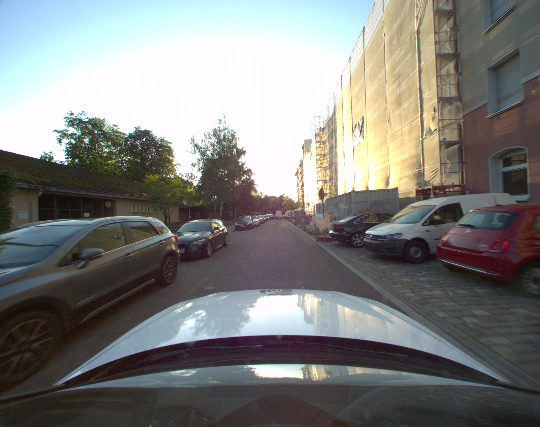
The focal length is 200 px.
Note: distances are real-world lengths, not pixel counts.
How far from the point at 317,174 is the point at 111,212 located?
2587 centimetres

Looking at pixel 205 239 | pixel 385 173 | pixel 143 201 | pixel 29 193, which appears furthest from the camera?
pixel 143 201

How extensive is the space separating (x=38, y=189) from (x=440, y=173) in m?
23.1

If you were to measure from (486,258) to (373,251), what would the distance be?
274cm

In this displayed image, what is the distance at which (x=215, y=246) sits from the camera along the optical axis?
8120 mm

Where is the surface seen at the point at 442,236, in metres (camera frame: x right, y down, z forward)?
(3.79, 0.55, 4.53)

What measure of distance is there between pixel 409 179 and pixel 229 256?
42.5ft

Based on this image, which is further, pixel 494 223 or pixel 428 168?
pixel 428 168

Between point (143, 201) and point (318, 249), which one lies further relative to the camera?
point (143, 201)

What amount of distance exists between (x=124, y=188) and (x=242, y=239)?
58.6ft

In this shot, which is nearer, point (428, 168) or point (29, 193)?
point (428, 168)

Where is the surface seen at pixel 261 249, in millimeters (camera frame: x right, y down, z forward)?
(-514, 1587, 8713)

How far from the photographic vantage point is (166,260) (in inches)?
177

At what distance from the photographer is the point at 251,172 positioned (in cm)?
4583

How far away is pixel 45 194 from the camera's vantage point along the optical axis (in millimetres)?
13007

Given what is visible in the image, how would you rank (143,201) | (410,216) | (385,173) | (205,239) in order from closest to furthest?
1. (410,216)
2. (205,239)
3. (385,173)
4. (143,201)

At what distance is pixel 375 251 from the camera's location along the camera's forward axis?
6.09m

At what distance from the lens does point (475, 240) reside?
3787mm

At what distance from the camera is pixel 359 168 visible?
21708 millimetres

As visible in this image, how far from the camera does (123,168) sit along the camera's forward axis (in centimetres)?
2832

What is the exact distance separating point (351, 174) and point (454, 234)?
16.8 meters

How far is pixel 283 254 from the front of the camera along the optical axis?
7.43 metres

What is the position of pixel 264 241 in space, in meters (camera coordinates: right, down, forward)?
(-0.54, 1.58, 11.24)
